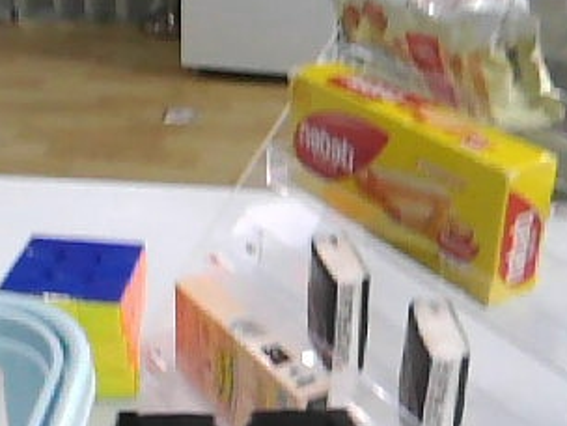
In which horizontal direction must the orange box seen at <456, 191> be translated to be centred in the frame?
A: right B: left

B

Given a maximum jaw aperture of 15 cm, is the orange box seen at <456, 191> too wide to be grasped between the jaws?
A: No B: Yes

A

